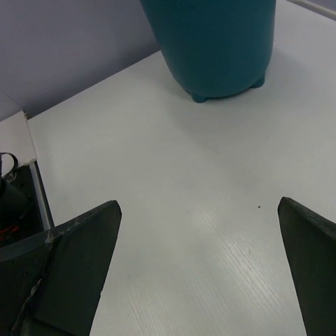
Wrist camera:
Given the gripper's current pointing direction, how far ahead of the fingertips is the bin at 214,49?
Answer: 33.0cm.
Check whether the bin at 214,49 lies right of the TCP. Answer yes or no.
Answer: Yes.
